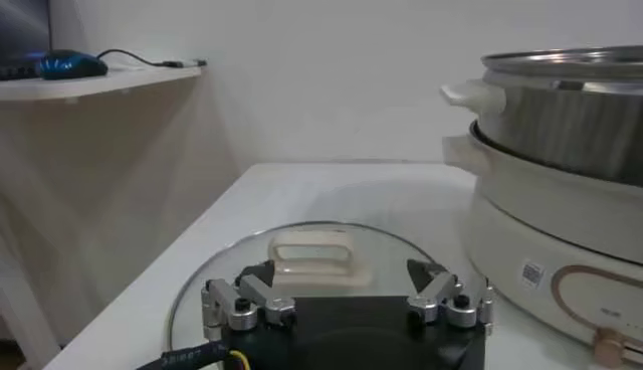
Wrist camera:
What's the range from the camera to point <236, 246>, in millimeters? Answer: 436
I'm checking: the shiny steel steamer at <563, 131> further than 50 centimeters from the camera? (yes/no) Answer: no
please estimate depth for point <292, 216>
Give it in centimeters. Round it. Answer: 51
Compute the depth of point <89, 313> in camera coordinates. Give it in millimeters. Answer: 1057
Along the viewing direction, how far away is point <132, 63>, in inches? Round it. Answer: 26
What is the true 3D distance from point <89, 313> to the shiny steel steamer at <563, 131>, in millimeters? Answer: 1320
